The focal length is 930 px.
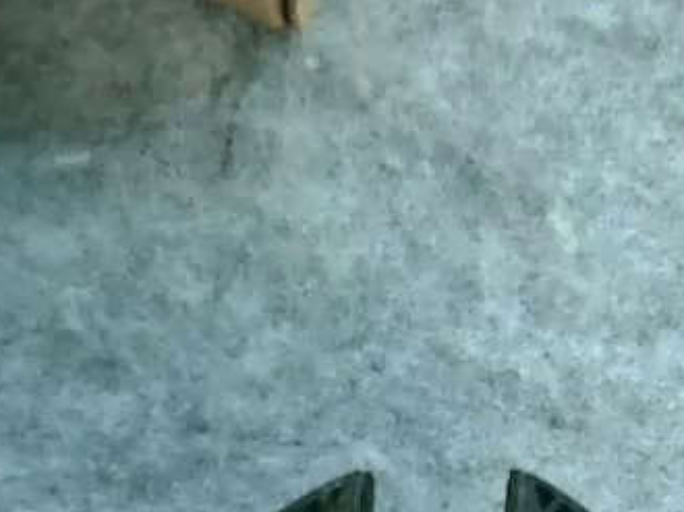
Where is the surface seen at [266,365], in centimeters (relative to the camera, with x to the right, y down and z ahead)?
(-1.1, 1.6, 13.4)

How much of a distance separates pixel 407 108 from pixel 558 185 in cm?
2.5

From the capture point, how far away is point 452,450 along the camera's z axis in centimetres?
13.2

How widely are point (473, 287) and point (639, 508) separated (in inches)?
1.62

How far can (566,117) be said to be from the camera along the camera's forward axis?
14.2 cm

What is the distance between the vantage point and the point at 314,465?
132 mm

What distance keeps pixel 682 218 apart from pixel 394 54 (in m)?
0.050

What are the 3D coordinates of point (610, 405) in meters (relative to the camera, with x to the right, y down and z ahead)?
(0.040, 0.022, 0.134)

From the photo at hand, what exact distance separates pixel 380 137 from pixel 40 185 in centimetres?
4.8

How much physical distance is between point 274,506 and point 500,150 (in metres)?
0.062

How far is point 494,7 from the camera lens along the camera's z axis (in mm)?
144

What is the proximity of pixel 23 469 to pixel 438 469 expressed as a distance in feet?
0.184

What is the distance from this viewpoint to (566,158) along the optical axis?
14.0 centimetres

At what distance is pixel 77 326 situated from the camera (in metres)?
0.134

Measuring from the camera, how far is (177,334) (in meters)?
0.134

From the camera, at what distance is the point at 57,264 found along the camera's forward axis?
0.446 feet

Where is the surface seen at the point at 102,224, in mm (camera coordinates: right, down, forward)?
(-33, -4, 137)

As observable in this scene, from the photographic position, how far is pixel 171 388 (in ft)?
0.437
